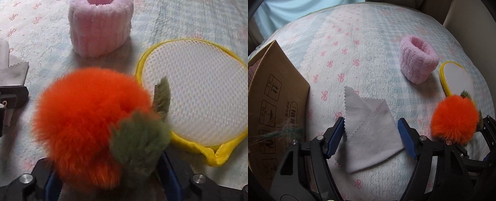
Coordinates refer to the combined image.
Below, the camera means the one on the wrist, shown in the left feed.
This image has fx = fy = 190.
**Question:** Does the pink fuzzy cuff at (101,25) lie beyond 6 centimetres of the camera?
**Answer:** yes

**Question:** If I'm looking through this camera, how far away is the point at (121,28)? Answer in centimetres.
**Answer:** 15.1 centimetres

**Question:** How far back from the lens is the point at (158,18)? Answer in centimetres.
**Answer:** 20.5 centimetres

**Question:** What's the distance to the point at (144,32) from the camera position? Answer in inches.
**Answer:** 7.5 inches

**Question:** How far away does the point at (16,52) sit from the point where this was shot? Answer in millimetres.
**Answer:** 174 millimetres

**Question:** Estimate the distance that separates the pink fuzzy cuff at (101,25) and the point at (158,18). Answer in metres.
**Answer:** 0.097 metres

